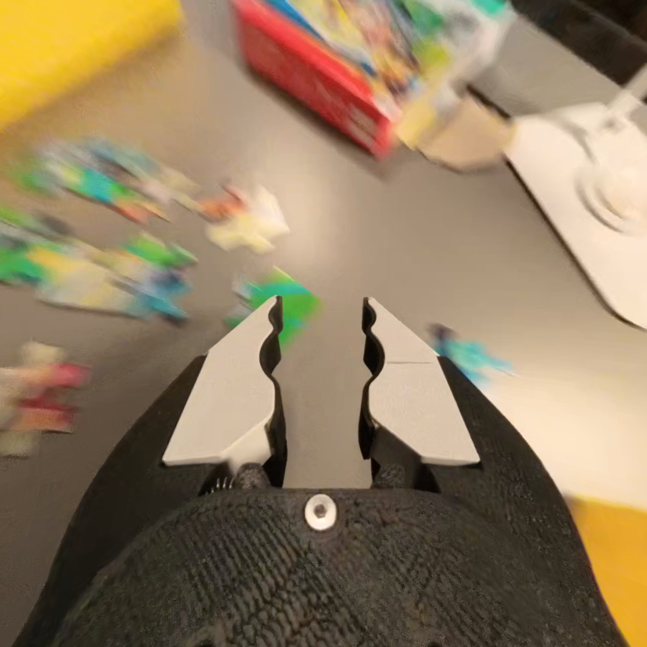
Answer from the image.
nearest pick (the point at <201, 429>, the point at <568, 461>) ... The point at <201, 429>
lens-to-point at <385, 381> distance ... 0.08 m
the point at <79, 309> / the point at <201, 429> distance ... 0.20 m
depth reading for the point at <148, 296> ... 0.20 m
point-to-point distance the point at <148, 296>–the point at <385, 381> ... 0.20 m
